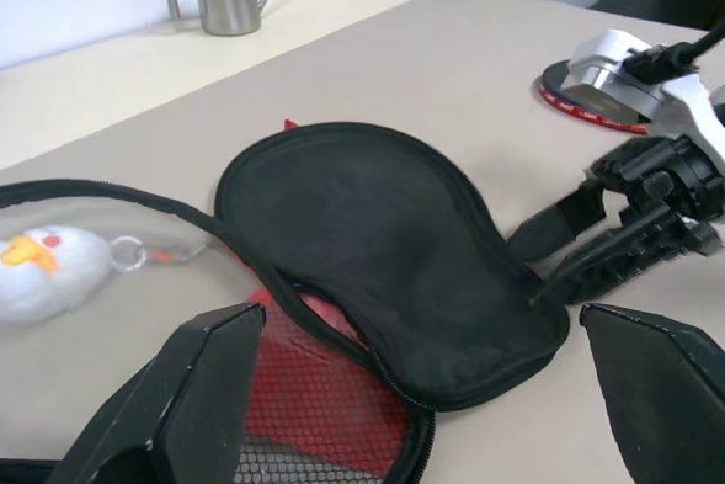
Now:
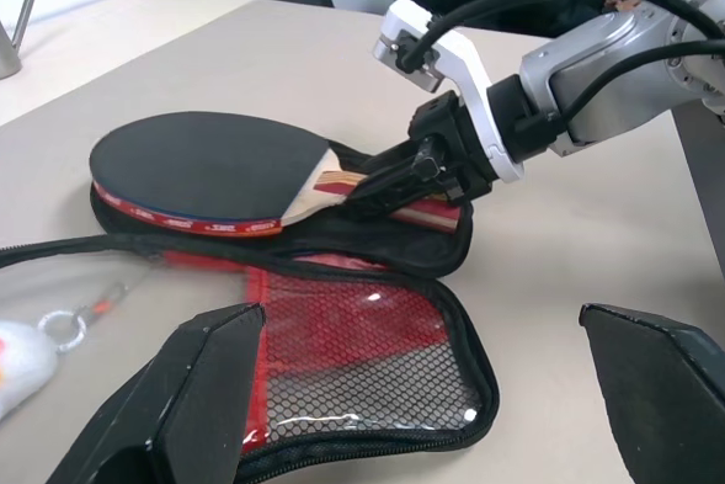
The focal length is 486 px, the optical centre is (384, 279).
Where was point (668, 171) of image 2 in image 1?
out of view
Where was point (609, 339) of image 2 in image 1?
on the gripper
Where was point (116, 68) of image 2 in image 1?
[334, 32]
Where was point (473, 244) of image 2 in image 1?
hidden
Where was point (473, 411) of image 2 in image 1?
hidden
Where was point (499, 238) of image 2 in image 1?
hidden
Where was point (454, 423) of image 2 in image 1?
hidden
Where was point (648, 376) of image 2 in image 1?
on the gripper
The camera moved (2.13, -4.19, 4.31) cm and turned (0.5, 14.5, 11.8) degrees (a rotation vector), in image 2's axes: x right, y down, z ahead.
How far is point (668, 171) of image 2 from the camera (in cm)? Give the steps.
In image 1: out of view, so can't triangulate
Depth ≈ 42.0 cm
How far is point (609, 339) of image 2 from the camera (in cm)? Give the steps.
In image 1: it moves with the camera, so can't triangulate
Depth ≈ 9.4 cm
